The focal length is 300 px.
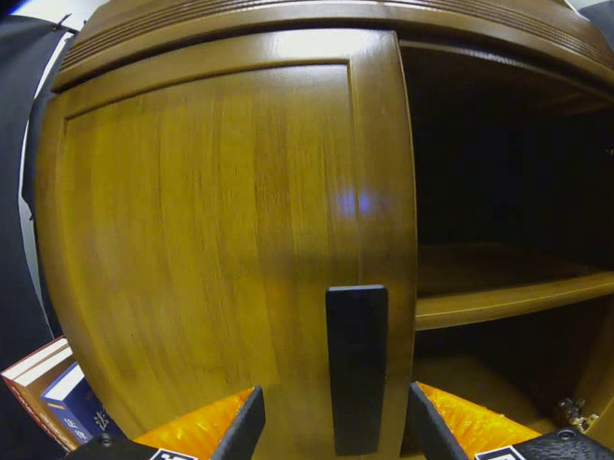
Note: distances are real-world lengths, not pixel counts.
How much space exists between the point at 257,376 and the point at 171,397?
0.261 ft

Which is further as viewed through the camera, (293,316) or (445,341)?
(445,341)

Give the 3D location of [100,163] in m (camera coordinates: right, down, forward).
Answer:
(-0.137, -0.054, 0.157)

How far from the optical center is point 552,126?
0.846ft

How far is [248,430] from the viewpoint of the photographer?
4.05 inches

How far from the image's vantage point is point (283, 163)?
15.6 cm

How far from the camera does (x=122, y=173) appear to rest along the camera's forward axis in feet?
0.52

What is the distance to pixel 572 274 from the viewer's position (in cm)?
19.9

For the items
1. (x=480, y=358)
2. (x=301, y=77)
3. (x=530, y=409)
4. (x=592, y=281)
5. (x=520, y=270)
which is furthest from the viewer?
(x=480, y=358)

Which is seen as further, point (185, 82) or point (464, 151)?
point (464, 151)

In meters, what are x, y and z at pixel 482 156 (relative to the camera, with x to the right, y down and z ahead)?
(0.282, -0.147, 0.417)

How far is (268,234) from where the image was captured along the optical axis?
16.1 cm

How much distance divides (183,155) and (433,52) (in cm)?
17.4

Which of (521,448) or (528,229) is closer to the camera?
(521,448)

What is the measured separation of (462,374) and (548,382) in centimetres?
18.3

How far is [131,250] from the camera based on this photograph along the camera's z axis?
0.16 meters

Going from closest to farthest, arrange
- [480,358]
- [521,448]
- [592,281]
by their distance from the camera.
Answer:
[521,448], [592,281], [480,358]

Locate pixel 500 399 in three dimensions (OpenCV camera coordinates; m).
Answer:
(0.312, 0.311, 0.335)

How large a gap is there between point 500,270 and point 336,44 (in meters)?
0.26

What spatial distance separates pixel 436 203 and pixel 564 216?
20.6 centimetres

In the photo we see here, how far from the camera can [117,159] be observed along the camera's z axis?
0.516 feet

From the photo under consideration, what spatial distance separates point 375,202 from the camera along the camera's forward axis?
155 mm

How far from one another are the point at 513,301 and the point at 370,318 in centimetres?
11.2
